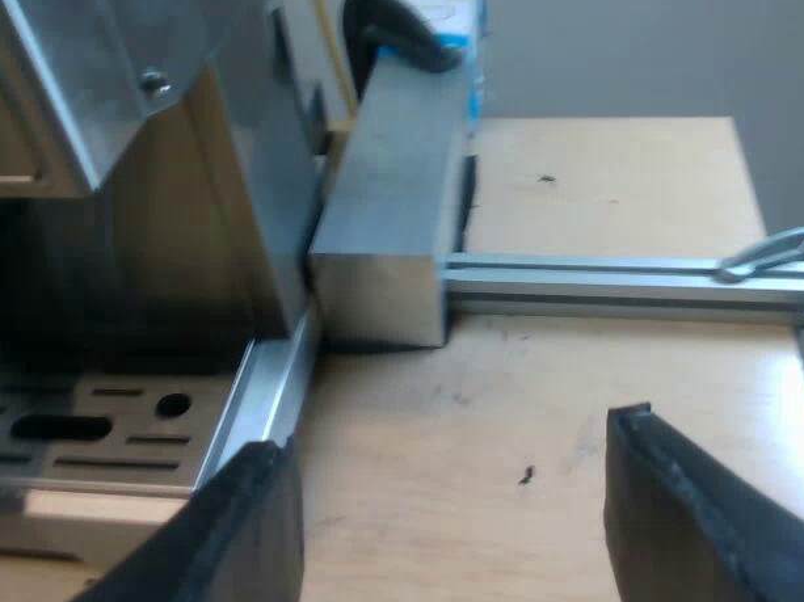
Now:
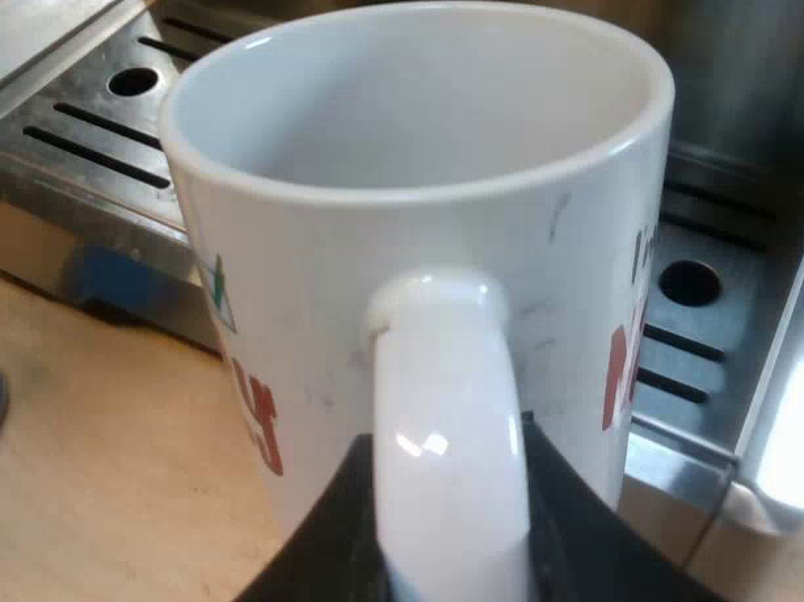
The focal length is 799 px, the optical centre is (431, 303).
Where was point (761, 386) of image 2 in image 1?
[205, 450]
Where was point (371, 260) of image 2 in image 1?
out of view
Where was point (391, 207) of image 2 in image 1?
out of view
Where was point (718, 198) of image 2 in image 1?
[191, 351]
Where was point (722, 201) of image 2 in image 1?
[193, 351]
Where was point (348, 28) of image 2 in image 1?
out of view
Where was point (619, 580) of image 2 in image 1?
on the gripper
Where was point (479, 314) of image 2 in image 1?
out of view
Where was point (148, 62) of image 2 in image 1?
out of view
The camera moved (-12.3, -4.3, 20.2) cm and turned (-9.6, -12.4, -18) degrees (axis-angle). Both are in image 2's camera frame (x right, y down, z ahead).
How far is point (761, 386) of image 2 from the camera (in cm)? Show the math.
In image 1: (205, 450)
Lens distortion: small
With the camera's turn undone = (205, 450) rotated by (9.6, 12.4, 18) degrees = (371, 266)
Parallax in x = 371 - 761 = -390 px
Pixels from centre = 371 - 431 = -60 px
Depth = (focal length * move right - pixels from centre * move ahead) / parallax = (799 * (-12.3) - (-60) * 20.2) / (-390) = (-9827.7 - (-1212)) / (-390) = -8615.7 / (-390) = 22.1 cm
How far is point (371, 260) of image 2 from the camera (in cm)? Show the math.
In image 1: out of view, so can't triangulate
Depth: about 10.7 cm
